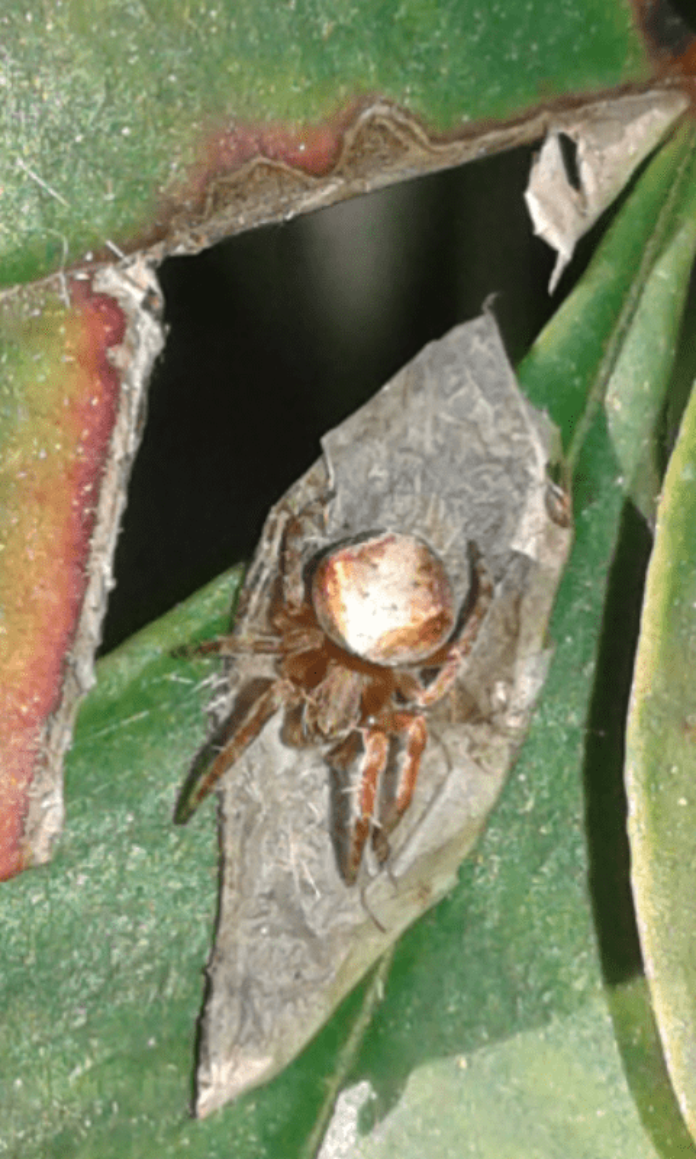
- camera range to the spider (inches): 3
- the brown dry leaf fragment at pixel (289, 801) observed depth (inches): 3
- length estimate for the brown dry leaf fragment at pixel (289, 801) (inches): 1
